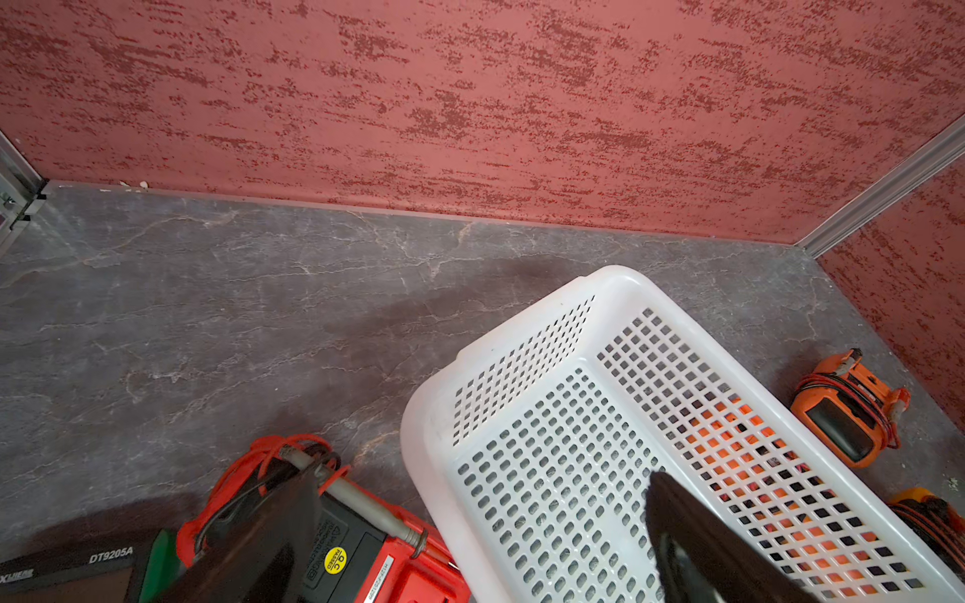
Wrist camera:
<question>Compared with the jaws, is the white basket at (598, 392) on the left or the right?</question>
<answer>Right</answer>
<question>Along the tool's pointing axis, how far past the tip is the white basket at (598, 392)? No need to be exact.</question>
<answer>22 cm</answer>
